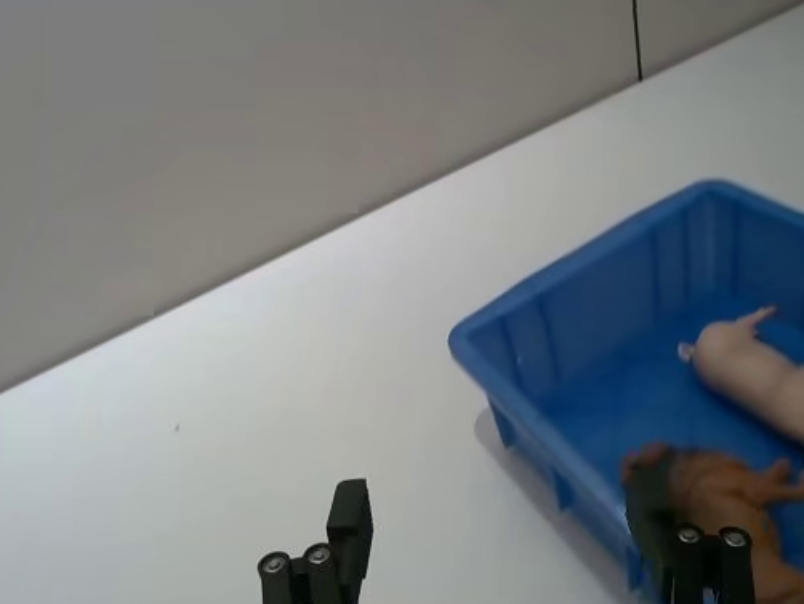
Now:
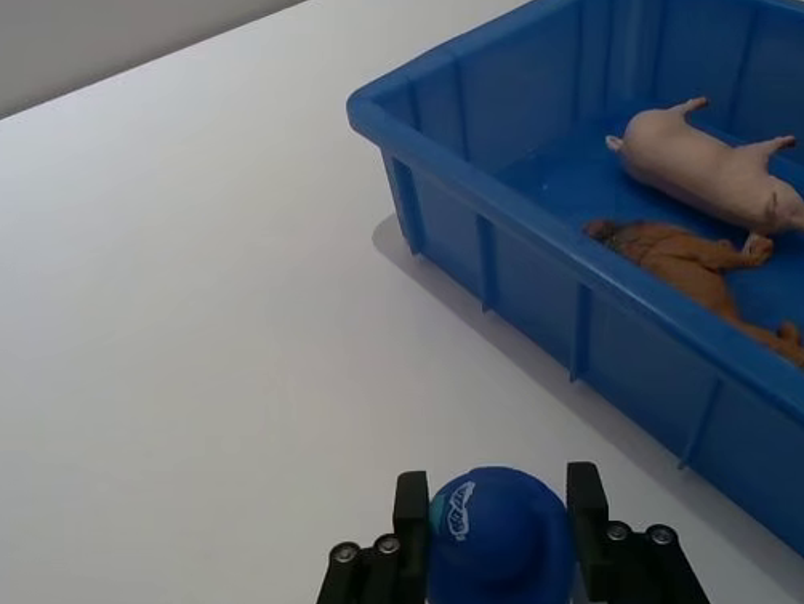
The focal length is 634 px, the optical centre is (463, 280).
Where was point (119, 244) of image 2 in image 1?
[277, 419]
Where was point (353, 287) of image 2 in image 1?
[454, 474]
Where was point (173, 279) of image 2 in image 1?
[315, 455]
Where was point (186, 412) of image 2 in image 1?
hidden
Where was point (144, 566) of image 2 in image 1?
out of view
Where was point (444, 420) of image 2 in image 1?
out of view
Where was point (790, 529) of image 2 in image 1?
out of view
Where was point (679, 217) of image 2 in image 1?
[747, 425]
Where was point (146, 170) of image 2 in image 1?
[300, 350]
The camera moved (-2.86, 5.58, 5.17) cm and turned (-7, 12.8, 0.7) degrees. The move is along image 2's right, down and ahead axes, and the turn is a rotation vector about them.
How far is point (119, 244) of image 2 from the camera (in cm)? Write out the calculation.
Same point in image 1: (277, 419)
Lens distortion: small
With the camera's turn undone = (277, 419) rotated by (7, -12.8, -0.7) degrees = (117, 352)
Disparity in y = 352 − 244 = 108 px
Pixels from centre = 352 − 280 = 72 px
Depth = (focal length × move down − pixels from centre × move ahead) / disparity = (634 × 5.58 − 72 × 5.17) / 108 = (3537.72 − 372.24) / 108 = 3165.48 / 108 = 29.3 cm
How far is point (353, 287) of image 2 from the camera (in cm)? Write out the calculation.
Same point in image 1: (454, 474)
Lens distortion: small
With the camera's turn undone = (454, 474) rotated by (7, -12.8, -0.7) degrees = (314, 397)
Disparity in y = 397 − 287 = 110 px
Pixels from centre = 397 − 280 = 117 px
Depth = (focal length × move down − pixels from centre × move ahead) / disparity = (634 × 5.58 − 117 × 5.17) / 110 = (3537.72 − 604.89) / 110 = 2932.83 / 110 = 26.7 cm
